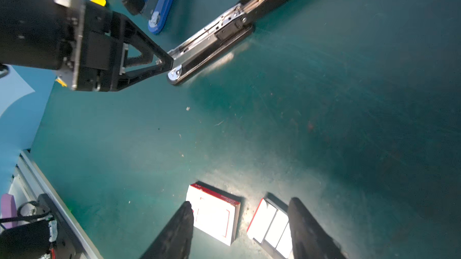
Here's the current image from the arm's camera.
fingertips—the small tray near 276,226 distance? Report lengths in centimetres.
10.5
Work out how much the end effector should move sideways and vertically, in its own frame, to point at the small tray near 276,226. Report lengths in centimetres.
right by 4.0; down by 8.7
